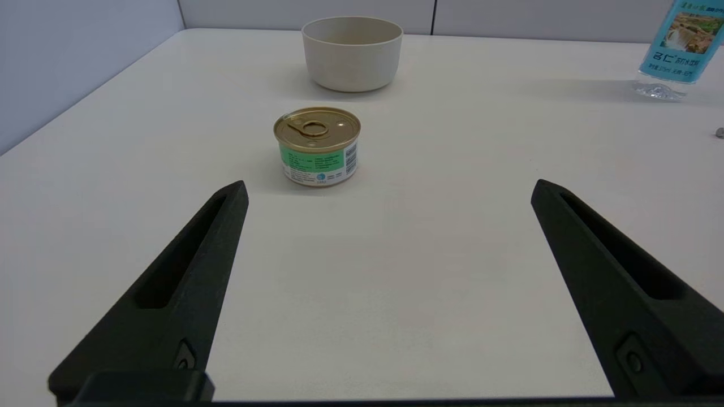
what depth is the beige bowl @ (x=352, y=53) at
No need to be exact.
372 mm

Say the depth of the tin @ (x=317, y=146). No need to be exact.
272 mm

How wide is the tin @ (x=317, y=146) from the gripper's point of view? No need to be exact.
60 mm

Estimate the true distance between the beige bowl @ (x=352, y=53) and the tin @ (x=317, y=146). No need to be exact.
152 mm

